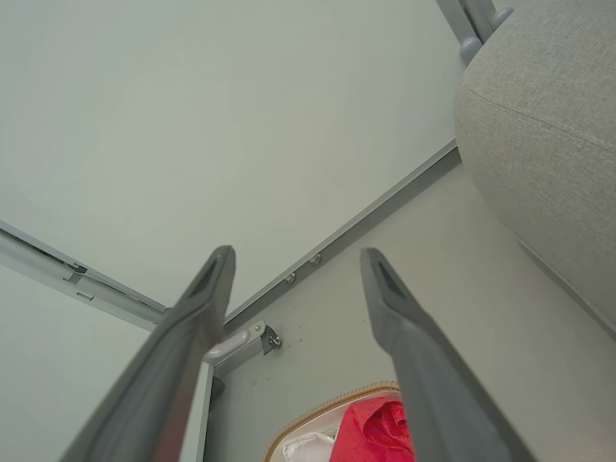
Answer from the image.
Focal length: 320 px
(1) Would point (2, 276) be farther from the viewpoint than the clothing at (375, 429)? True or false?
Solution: True
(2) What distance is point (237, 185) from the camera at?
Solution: Roughly 0.691 m
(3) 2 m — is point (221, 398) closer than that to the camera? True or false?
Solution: True
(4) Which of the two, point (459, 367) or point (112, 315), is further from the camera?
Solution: Point (112, 315)
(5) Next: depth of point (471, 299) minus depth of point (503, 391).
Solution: Roughly 0.105 m
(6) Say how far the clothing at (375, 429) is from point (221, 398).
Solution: Roughly 0.632 m
